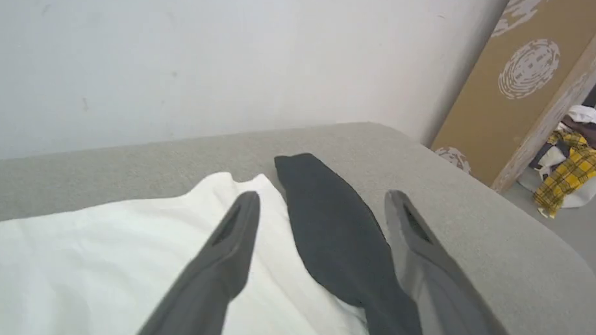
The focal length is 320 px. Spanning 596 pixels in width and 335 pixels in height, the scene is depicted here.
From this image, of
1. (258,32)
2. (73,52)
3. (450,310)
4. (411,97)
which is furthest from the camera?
(411,97)

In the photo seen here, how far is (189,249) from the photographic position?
0.277m

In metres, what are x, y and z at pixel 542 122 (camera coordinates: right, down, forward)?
(0.764, -0.140, 0.910)

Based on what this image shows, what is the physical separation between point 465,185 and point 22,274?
55.5 cm

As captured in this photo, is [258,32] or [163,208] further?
[258,32]

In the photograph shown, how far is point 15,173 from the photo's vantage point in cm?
33.5

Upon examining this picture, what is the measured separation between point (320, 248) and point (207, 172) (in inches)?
6.70

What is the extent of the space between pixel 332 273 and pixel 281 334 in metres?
0.069

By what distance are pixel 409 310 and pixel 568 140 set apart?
1.463m

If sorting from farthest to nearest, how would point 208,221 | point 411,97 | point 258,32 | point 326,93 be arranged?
point 411,97, point 326,93, point 258,32, point 208,221

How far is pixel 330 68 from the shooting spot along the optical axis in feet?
2.345

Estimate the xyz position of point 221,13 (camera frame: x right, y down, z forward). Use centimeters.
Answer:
(-12.3, -24.7, 51.8)

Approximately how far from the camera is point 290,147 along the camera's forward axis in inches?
19.39

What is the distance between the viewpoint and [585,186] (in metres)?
1.224

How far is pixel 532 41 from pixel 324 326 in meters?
1.012

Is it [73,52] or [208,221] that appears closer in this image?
[208,221]

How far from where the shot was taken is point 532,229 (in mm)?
452

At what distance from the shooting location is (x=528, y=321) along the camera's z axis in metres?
0.305

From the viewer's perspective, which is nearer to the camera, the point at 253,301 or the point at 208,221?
the point at 253,301

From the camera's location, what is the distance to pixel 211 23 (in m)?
0.517

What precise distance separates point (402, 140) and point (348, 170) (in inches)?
9.13

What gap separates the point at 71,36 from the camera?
432mm

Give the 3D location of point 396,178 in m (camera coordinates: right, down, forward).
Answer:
(0.149, 0.017, 0.476)
